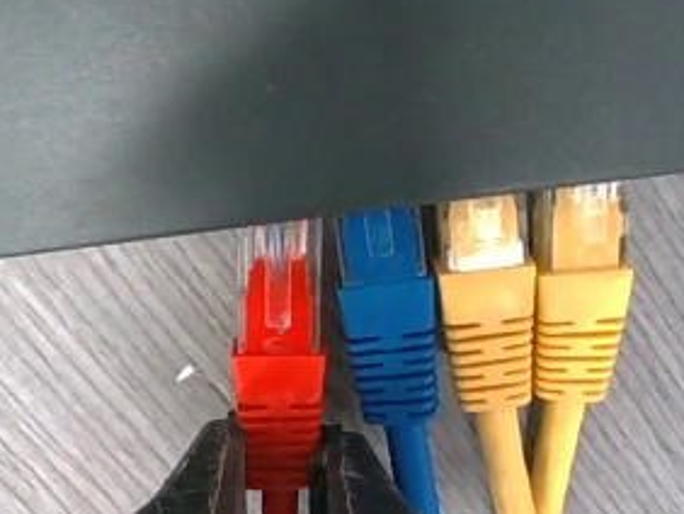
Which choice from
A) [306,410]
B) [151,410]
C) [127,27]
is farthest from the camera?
[151,410]

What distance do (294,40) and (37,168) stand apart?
0.114 ft

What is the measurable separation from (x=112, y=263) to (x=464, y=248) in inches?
2.15

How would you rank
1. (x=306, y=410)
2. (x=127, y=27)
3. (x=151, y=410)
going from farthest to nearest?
(x=151, y=410)
(x=306, y=410)
(x=127, y=27)

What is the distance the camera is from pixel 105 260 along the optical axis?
0.15m

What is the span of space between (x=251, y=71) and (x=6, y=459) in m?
0.08

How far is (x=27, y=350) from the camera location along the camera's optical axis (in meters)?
0.15

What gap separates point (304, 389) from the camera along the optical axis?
0.13m

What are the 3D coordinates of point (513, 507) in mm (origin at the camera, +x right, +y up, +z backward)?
(26, -39, -146)

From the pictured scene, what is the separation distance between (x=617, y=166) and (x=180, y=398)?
0.08 meters

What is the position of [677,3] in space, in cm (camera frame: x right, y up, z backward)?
(3.8, 2.9, -11.2)

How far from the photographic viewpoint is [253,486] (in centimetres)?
13.5

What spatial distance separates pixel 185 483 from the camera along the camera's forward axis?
11.1cm

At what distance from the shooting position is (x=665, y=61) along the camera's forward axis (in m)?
0.11

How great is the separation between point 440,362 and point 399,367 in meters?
0.02

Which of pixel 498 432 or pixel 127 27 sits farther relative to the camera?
pixel 498 432

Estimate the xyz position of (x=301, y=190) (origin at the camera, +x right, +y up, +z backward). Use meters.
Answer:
(-0.005, 0.008, -0.118)

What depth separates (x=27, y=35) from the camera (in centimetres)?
11.1

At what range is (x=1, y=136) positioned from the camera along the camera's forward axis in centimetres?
11.4

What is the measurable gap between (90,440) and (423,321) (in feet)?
0.20

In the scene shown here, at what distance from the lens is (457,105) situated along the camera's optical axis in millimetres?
115

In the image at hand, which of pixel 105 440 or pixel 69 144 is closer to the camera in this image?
pixel 69 144

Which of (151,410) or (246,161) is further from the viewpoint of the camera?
(151,410)
